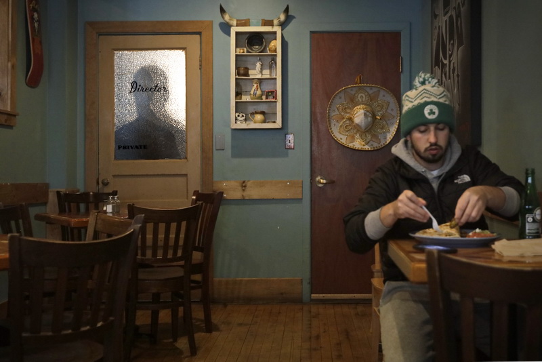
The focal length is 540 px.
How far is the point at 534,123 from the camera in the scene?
94.0 inches

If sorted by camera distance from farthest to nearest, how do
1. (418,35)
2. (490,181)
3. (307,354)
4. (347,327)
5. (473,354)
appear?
(418,35) > (347,327) > (307,354) > (490,181) > (473,354)

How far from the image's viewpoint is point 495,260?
1471mm

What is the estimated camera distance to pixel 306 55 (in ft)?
14.3

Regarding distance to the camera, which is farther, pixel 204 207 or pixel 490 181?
pixel 204 207

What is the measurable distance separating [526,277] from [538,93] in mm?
1626

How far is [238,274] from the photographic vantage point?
4406 mm

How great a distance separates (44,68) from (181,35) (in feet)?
3.61

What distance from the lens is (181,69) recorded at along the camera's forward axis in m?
4.43

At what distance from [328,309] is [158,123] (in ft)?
6.63

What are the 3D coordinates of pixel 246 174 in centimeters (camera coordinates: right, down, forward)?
(-20, -5, 440)

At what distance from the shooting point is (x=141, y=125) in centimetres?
444

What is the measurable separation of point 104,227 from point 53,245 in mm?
636

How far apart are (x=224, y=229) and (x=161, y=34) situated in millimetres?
1678

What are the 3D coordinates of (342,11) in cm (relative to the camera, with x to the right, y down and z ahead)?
(58, -137, 437)

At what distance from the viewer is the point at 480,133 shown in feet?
9.85

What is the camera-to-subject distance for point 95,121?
4.45 metres

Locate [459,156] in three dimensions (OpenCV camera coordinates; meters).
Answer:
(0.76, -0.10, 2.19)

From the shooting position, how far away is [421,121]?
219 cm

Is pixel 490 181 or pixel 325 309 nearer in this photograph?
pixel 490 181

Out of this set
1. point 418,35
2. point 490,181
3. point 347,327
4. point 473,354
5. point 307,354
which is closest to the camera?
point 473,354

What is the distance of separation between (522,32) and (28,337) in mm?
2380
